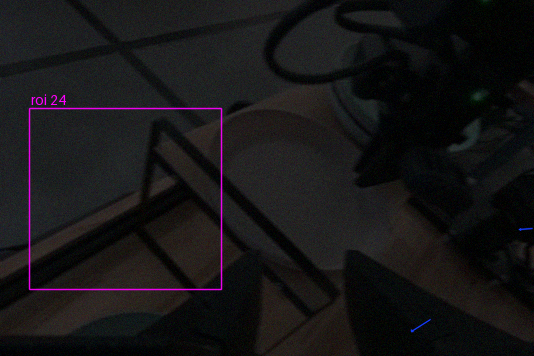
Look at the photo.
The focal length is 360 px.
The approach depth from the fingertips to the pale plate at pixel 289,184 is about 24.5 cm.
